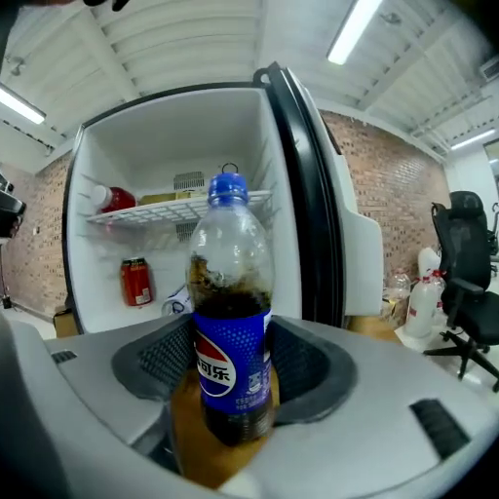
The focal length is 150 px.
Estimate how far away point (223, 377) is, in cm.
7.3
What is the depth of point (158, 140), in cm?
29.5
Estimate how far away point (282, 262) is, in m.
0.24
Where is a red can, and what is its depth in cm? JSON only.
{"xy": [134, 282], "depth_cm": 30.4}
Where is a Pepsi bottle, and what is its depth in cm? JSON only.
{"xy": [230, 321], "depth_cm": 7.5}
